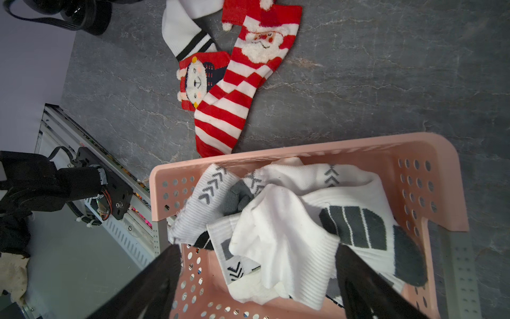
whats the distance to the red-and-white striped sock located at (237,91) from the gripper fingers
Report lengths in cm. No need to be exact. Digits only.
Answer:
21
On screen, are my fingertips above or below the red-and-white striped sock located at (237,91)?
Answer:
below
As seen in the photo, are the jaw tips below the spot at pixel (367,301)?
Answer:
no
